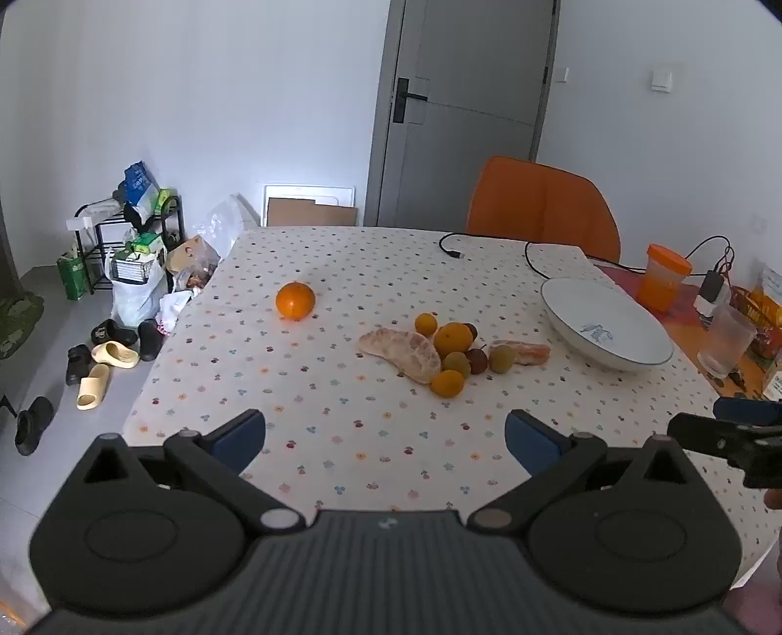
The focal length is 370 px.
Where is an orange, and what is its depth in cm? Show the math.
Pixel: (294, 301)
Edges: (281, 314), (308, 287)
Apparent size = √((308 − 281)² + (314 − 287)²) = 38 px
Real size ≈ 4.2 cm
Depth = focal length × real size ÷ apparent size = 370 × 4.2 ÷ 38 = 40.9 cm
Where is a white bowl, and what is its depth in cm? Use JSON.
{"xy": [596, 318], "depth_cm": 47.0}
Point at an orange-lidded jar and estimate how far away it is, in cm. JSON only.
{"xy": [666, 267], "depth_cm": 51.9}
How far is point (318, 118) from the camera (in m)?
1.524
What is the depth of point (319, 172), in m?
1.679
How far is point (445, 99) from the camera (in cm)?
152.3
